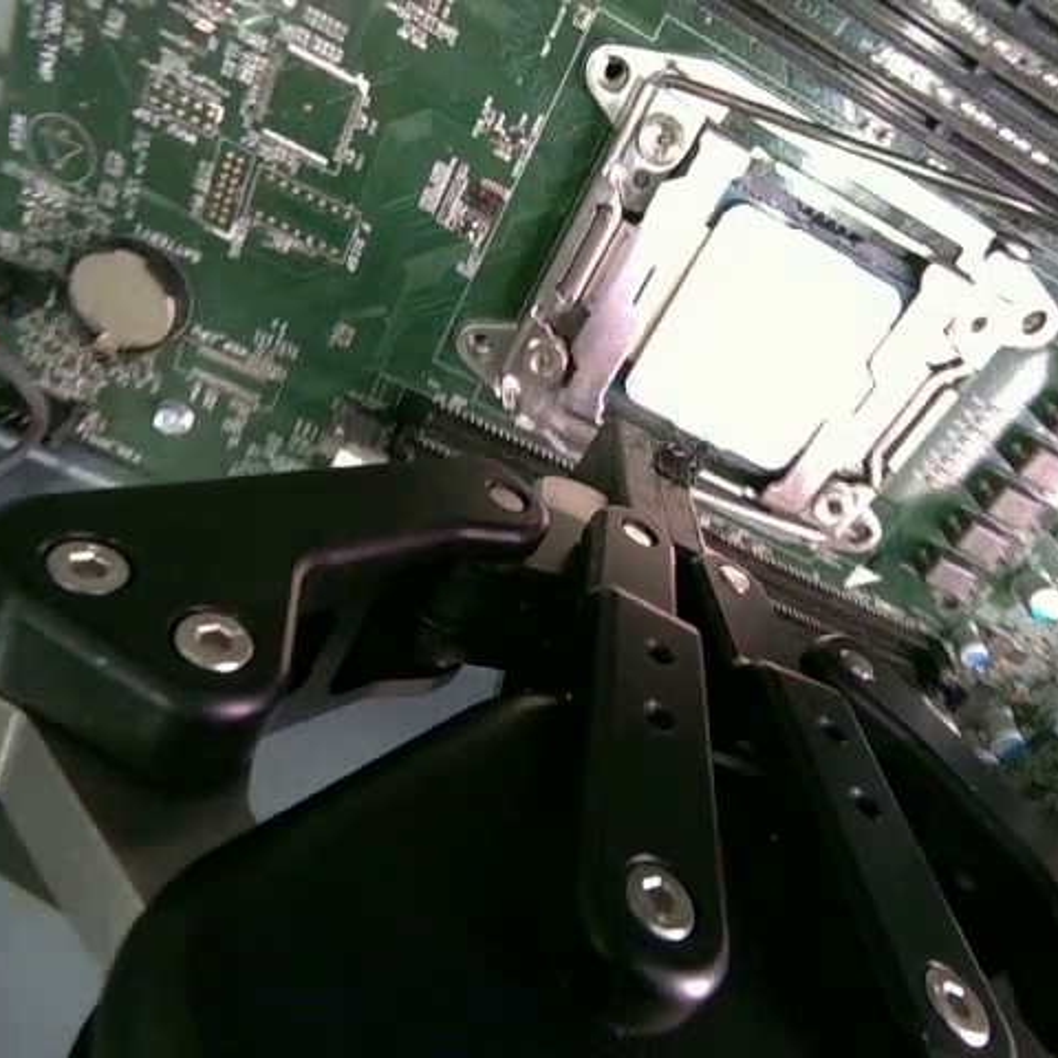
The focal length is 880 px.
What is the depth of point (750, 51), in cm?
14.6
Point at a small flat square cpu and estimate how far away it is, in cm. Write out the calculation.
Location: (763, 331)
Endpoints: (709, 442), (825, 245)
Apparent size = sqrt((825 - 709)^2 + (442 - 245)^2) = 229 px
Actual size: about 4.3 cm
Depth = focal length * actual size / apparent size = 880 * 4.3 / 229 = 16.5 cm
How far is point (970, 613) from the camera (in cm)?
20.8
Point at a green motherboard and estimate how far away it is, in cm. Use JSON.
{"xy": [267, 197], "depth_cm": 16.3}
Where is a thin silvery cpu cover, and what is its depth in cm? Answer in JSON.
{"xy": [596, 261], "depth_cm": 16.2}
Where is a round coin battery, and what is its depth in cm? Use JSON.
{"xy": [113, 294], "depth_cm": 16.8}
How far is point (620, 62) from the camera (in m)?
0.151
